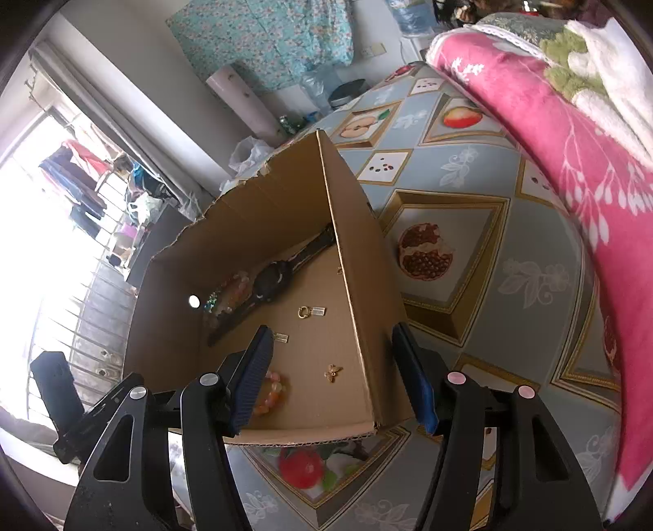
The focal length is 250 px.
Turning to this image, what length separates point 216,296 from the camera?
34.1cm

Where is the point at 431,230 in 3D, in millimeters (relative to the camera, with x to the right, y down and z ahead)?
(89, -34, 214)

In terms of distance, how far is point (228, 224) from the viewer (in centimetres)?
26.1

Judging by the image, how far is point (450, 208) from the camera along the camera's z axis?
0.688 ft

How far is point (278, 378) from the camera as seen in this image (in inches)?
8.91

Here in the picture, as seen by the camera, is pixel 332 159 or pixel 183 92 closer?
pixel 332 159

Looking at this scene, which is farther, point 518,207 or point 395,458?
point 518,207

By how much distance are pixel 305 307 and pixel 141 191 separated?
6.473 feet

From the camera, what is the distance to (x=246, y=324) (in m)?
0.28

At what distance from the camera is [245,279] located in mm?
317

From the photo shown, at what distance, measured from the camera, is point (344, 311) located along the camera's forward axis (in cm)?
22.5

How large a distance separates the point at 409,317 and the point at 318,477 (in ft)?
0.52

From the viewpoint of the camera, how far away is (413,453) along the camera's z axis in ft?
0.44

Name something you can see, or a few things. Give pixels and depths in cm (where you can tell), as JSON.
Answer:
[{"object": "beaded bracelet", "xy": [229, 294]}, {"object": "ring", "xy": [304, 312]}, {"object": "black watch", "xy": [273, 281], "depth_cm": 27.3}, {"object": "bee-shaped charm", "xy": [333, 372], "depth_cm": 20.2}, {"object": "open cardboard box", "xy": [363, 310], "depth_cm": 10.4}, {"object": "orange bead bracelet", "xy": [273, 393]}]

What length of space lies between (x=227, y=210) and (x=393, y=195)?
0.593ft

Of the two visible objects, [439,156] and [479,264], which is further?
[439,156]

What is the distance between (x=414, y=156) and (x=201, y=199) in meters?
1.80

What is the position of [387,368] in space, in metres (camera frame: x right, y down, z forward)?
(0.024, 0.045, 0.104)
